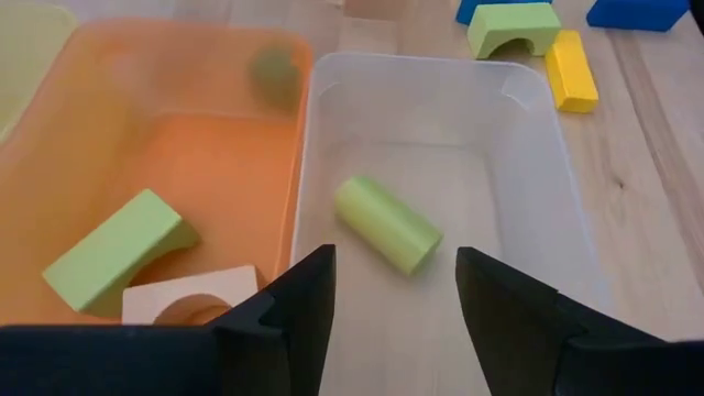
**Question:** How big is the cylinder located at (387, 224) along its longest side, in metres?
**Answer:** Roughly 0.063 metres.

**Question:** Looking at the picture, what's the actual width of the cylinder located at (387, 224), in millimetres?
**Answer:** Roughly 31 millimetres.

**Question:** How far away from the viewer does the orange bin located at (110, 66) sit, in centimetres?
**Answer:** Roughly 20.4 centimetres.

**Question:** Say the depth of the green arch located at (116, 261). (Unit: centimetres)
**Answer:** Roughly 16.9 centimetres.

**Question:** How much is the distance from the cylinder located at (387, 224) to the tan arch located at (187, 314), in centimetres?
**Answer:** Roughly 11.2 centimetres.

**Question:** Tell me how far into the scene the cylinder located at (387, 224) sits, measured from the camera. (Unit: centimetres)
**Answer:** Roughly 19.4 centimetres.

